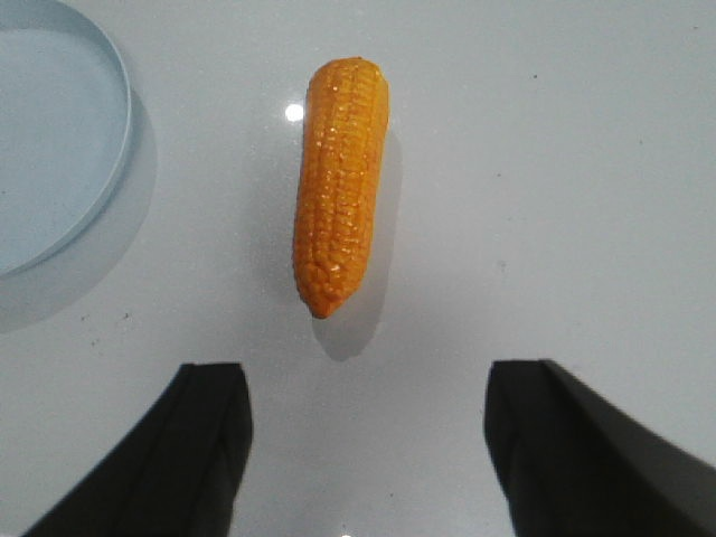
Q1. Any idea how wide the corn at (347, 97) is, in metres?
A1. About 0.038 m.

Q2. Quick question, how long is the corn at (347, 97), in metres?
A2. About 0.132 m.

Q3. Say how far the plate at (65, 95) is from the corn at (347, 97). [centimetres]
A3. About 18.3 cm.

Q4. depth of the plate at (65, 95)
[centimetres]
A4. About 33.6 cm.

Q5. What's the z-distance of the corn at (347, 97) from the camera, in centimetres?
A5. About 27.4 cm.

